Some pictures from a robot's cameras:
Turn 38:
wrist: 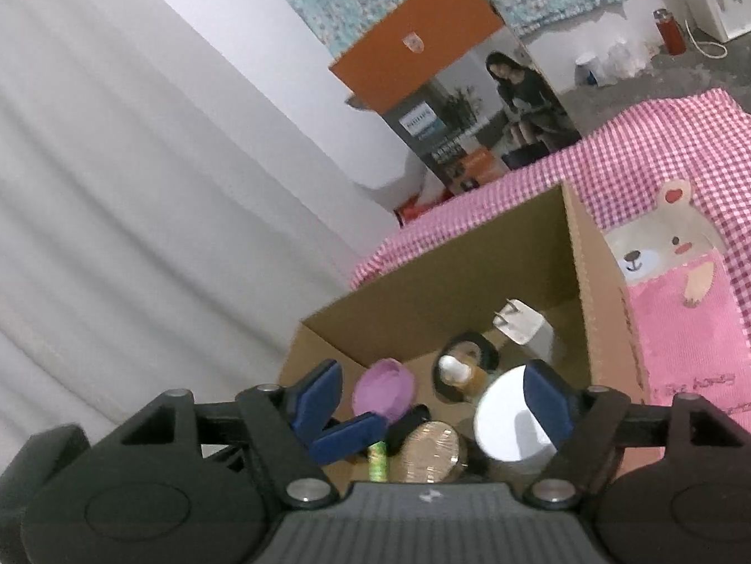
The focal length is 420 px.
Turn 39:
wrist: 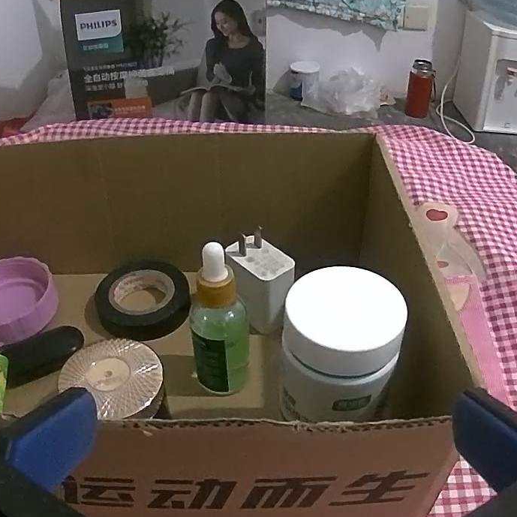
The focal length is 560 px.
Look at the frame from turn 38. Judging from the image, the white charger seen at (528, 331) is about 0.062 m long.
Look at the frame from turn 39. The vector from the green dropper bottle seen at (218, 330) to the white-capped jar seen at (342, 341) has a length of 0.097 m.
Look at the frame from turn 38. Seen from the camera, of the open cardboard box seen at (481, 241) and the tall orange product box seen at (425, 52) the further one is the tall orange product box.
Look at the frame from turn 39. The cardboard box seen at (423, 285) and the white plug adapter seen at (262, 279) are 0.113 m apart.
